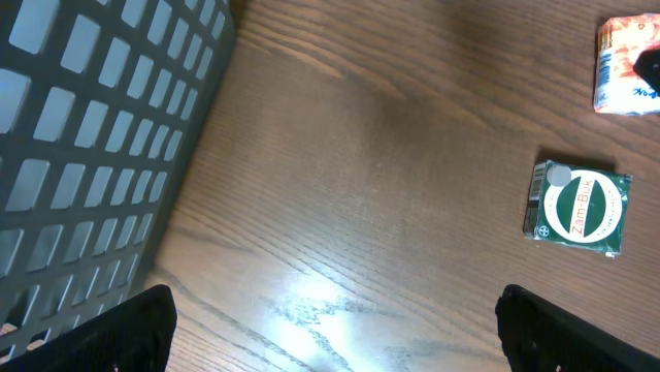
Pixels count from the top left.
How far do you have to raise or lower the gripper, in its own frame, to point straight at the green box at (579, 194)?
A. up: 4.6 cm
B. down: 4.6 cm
B
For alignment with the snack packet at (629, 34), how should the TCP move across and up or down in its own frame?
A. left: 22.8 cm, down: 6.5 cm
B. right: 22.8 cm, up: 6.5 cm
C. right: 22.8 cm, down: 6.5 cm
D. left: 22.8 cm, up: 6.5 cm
B
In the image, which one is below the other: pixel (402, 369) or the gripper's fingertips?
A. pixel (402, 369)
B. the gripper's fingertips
A
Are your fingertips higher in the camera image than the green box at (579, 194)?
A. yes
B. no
B
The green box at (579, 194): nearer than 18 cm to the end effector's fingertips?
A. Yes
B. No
B
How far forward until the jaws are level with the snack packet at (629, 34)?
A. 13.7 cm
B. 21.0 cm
B
